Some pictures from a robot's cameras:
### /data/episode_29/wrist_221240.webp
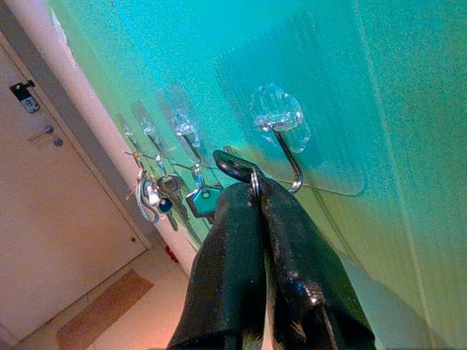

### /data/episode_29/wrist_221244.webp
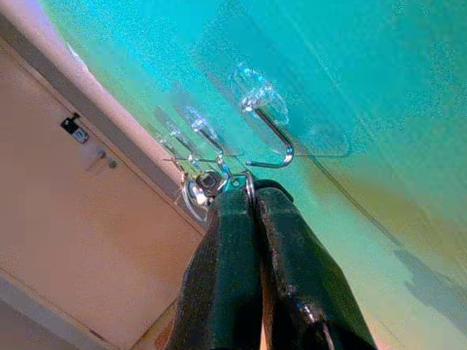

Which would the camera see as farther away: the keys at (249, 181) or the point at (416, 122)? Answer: keys at (249, 181)
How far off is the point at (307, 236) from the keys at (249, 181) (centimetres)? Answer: 3.7
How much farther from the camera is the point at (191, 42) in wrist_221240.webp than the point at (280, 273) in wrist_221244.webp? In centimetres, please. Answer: 4.7
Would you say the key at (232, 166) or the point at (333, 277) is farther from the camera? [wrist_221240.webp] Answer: key at (232, 166)
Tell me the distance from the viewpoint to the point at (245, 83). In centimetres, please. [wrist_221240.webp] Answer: 9.8
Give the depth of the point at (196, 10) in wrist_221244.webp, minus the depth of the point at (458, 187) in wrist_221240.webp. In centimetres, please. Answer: 2.6
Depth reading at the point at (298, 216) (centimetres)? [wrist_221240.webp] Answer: 8.0
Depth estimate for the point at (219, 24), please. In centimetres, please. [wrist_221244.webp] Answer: 8.7
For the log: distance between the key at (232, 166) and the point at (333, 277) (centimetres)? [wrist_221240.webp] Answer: 5.6
